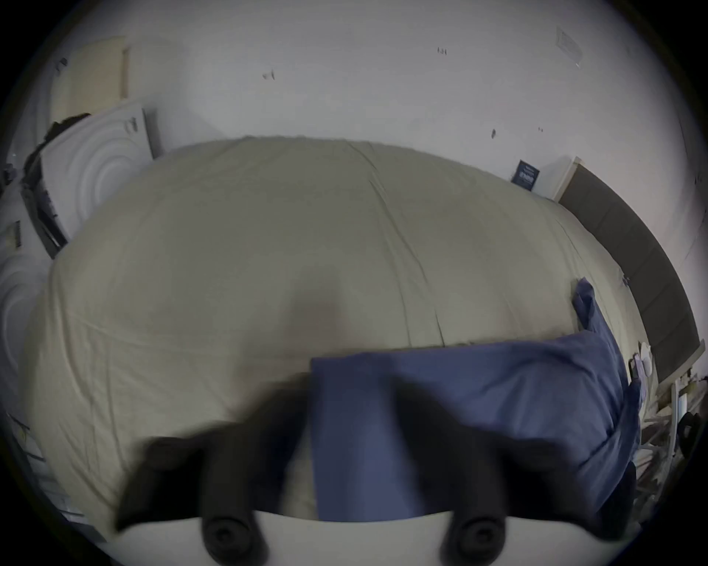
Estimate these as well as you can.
### Of the two, the spot at pixel 210,375 and the spot at pixel 364,248, which one is farther back?
The spot at pixel 364,248.

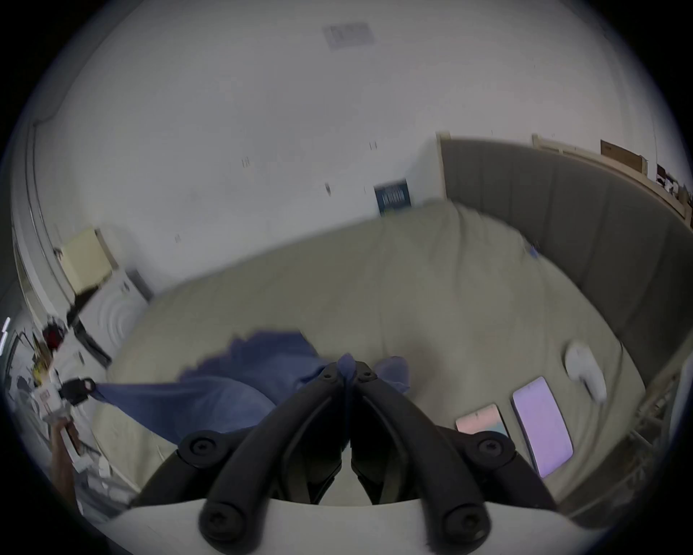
### Of the two, the spot at pixel 284,298 and the spot at pixel 321,353, which one is farther back?
The spot at pixel 284,298.

